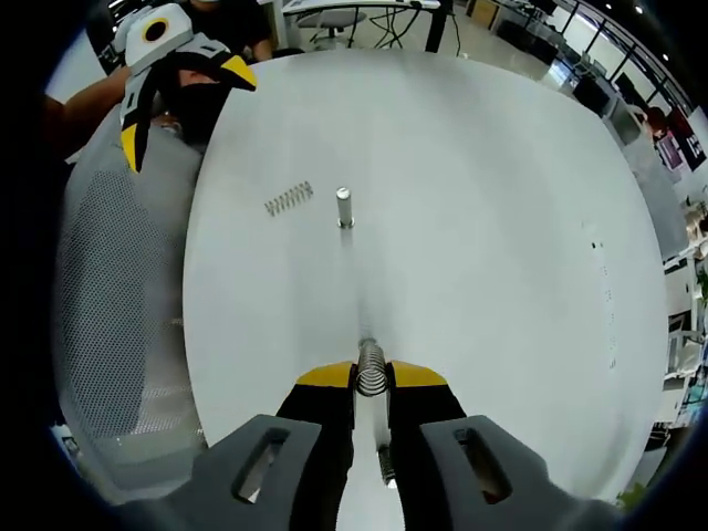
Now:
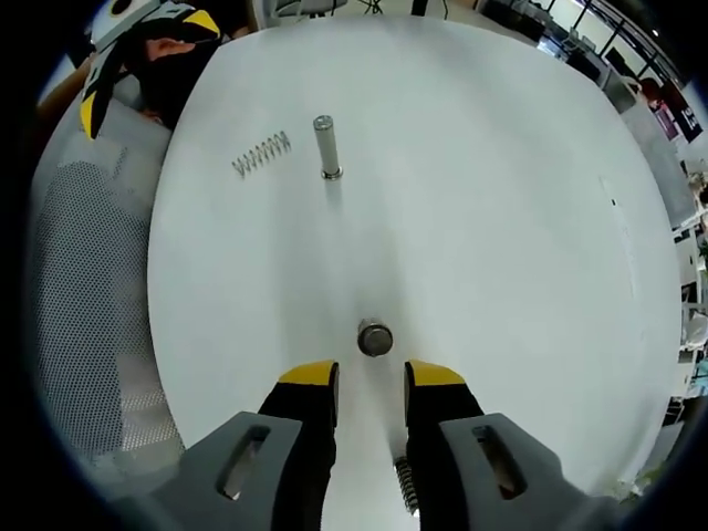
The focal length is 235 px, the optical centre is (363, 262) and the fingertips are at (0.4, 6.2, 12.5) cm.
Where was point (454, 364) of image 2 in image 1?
[435, 366]
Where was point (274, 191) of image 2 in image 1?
[299, 234]
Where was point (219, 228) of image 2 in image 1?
[252, 259]
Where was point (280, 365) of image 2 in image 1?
[295, 369]
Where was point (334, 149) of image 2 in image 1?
[350, 210]
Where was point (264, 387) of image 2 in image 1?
[282, 390]
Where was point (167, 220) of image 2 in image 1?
[201, 245]
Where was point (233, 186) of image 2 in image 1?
[262, 224]
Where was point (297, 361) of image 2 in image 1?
[312, 364]
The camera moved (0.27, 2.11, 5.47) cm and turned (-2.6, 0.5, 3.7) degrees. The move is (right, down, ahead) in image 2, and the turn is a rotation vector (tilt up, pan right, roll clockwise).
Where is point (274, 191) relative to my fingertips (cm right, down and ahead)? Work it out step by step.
Same point in image 1: (299, 234)
Lens distortion: too large to triangulate
Depth by eye ≈ 16.9 cm
Right of the camera ≈ -7.0 cm
Down from the camera ≈ -5.5 cm
Offset = (right, down, depth) - fingertips = (-7.0, -5.5, 16.9) - (0.4, 6.2, 12.5) = (-7.4, -11.7, 4.4) cm
If I closed now, would that point be between the fingertips? no
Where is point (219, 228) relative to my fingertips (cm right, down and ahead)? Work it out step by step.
Same point in image 1: (252, 259)
Lens distortion: too large to triangulate
Depth by eye ≈ 16.2 cm
Right of the camera ≈ -11.6 cm
Down from the camera ≈ -2.7 cm
Offset = (right, down, depth) - fingertips = (-11.6, -2.7, 16.2) - (0.4, 6.2, 12.5) = (-12.0, -8.9, 3.7) cm
If I closed now, would that point be between the fingertips? no
